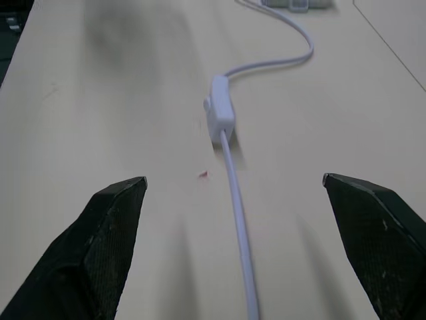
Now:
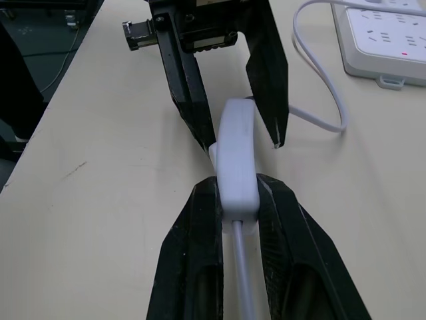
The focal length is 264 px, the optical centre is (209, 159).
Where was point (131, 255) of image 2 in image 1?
[107, 138]
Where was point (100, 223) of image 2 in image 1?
[78, 123]
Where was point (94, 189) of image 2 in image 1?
[69, 103]
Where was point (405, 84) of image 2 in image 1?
[309, 7]
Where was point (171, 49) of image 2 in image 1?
out of view
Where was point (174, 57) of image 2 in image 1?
out of view
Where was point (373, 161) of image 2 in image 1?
[286, 60]
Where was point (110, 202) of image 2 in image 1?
[84, 110]
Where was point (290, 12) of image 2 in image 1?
out of view
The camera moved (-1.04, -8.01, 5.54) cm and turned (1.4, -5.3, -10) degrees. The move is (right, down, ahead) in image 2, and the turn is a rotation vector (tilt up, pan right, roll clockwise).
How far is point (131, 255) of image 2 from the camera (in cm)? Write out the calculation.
Same point in image 1: (107, 138)
Lens distortion: small
Without the rotation = (107, 138) rotated by (-1.4, 5.3, 10) degrees = (139, 130)
Parallax in y = 130 - 255 = -125 px
Pixels from centre = 130 - 159 = -29 px
Depth = (focal length × move down - pixels from centre × move ahead) / parallax = (264 × (-8.01) - (-29) × 5.54) / (-125) = (-2114.64 - (-160.66)) / (-125) = -1953.98 / (-125) = 15.6 cm
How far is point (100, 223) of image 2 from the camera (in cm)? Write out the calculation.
Same point in image 1: (78, 123)
Lens distortion: small
Without the rotation = (78, 123) rotated by (-1.4, 5.3, 10) degrees = (115, 112)
Parallax in y = 112 - 223 = -111 px
Pixels from centre = 112 - 159 = -47 px
Depth = (focal length × move down - pixels from centre × move ahead) / parallax = (264 × (-8.01) - (-47) × 5.54) / (-111) = (-2114.64 - (-260.38)) / (-111) = -1854.26 / (-111) = 16.7 cm
